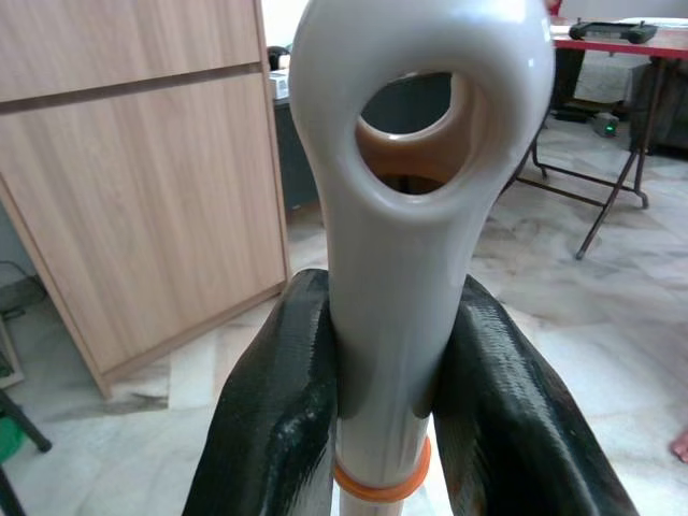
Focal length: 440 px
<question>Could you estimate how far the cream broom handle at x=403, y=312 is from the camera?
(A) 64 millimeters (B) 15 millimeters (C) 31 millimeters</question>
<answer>A</answer>
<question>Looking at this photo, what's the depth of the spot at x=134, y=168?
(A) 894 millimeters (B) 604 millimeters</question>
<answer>A</answer>
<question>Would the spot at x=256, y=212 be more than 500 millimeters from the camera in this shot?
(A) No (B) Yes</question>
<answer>B</answer>
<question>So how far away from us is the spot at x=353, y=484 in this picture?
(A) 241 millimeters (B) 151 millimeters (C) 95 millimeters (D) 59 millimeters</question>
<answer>C</answer>
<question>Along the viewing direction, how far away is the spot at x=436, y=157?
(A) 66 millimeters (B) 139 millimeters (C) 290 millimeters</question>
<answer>A</answer>
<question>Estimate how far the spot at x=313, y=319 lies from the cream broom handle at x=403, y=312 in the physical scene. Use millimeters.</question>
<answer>15 millimeters</answer>
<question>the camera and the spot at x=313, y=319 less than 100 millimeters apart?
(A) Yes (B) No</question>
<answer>A</answer>
